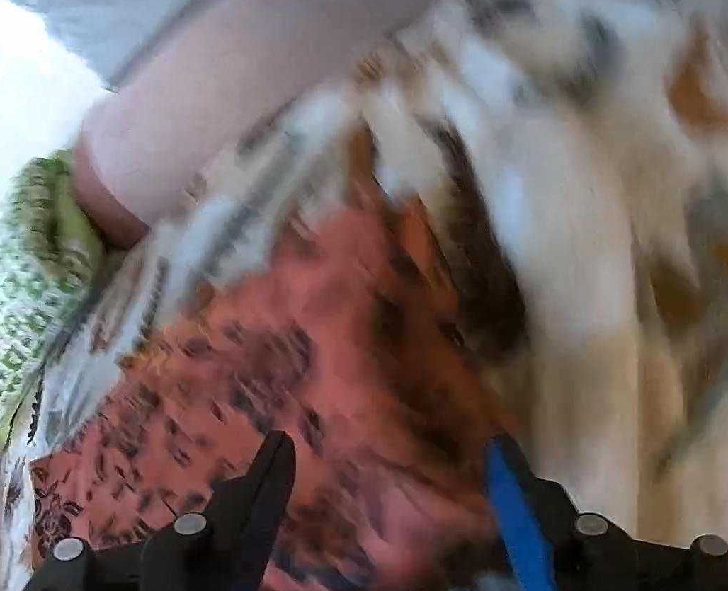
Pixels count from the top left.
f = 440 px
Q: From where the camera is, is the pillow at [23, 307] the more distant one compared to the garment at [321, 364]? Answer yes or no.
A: yes
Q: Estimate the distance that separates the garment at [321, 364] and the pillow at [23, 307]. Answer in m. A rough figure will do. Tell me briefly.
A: My estimate is 0.62 m.
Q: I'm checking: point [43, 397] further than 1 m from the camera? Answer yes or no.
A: no
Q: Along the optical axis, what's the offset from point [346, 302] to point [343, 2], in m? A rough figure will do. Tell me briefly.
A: Point [343, 2] sits 0.25 m further back.
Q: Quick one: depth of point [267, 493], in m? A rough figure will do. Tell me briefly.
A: It's roughly 0.09 m from the lens.
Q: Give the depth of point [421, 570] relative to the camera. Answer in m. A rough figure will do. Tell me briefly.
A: Point [421, 570] sits about 0.15 m away.
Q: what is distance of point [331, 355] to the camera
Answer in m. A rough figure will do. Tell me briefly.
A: The camera is 0.23 m from point [331, 355].
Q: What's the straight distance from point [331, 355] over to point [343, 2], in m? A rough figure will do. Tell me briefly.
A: It comes to 0.50 m.
